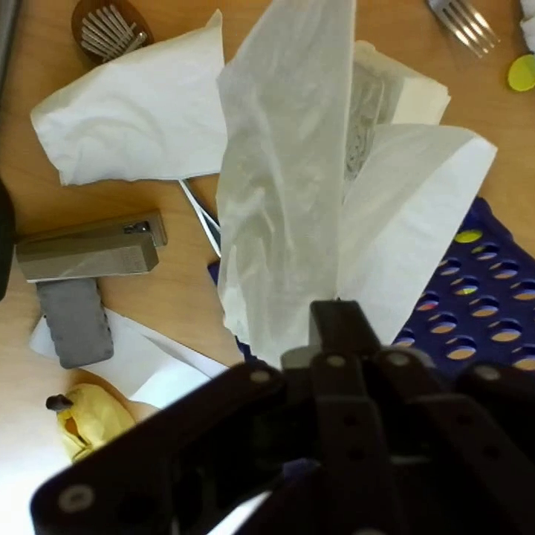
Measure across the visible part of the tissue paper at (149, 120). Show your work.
Physical size ≈ 11.6 cm
Edges: (120, 57), (177, 178)
Apparent size = √((177 - 120)² + (178 - 57)²) = 134 px
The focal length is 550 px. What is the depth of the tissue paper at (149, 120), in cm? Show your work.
Distance = focal length · physical size / apparent size = 550 · 11.6 / 134 = 47.6 cm
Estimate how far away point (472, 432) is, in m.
0.094
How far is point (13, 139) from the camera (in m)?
0.476
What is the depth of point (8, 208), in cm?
49.7
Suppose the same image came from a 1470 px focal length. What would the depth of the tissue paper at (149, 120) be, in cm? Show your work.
Distance = focal length · physical size / apparent size = 1470 · 11.6 / 134 = 127.3 cm
